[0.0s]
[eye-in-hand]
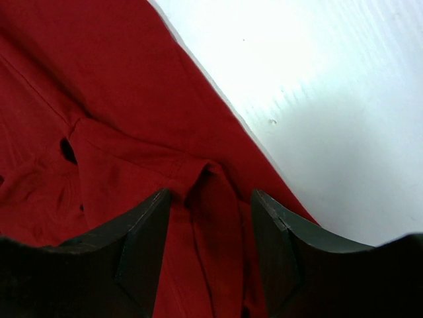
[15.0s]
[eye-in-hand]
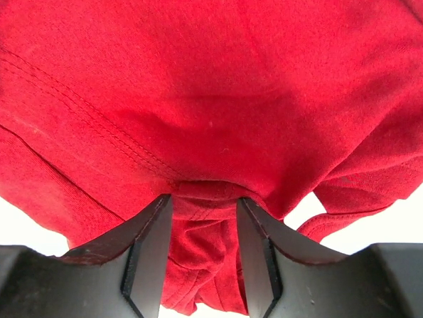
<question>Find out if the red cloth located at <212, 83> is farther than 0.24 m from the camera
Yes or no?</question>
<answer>no</answer>
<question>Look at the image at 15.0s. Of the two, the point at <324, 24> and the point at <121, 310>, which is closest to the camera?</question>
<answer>the point at <121, 310></answer>
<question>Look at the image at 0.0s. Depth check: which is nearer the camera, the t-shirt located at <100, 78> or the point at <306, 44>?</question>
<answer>the point at <306, 44></answer>
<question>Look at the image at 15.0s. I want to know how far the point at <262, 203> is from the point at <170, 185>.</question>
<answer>0.056 m</answer>
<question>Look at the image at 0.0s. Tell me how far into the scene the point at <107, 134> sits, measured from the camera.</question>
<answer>0.177 m</answer>
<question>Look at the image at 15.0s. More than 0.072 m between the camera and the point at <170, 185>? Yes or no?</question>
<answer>yes</answer>
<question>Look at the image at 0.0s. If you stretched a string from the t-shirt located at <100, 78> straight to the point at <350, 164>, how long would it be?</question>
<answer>0.172 m</answer>
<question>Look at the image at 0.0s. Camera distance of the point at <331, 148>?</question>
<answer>0.152 m</answer>
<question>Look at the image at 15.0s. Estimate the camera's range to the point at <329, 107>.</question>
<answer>0.143 m</answer>
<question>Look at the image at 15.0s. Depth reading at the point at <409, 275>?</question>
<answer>0.032 m</answer>
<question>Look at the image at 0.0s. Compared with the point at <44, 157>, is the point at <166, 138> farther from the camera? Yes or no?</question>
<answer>no</answer>
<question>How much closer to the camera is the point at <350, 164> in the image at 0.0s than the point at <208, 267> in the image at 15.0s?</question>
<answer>0.032 m</answer>
